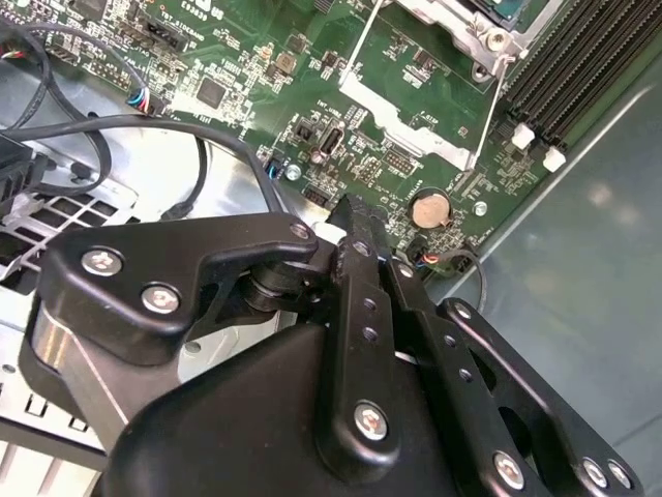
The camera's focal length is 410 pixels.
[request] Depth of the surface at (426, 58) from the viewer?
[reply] about 7.2 inches
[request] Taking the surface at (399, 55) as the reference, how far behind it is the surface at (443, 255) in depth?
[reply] about 1.2 inches
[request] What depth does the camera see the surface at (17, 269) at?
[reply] about 6.4 inches
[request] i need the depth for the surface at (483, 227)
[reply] about 8.9 inches
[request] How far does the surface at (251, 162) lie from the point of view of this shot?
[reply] about 7.3 inches
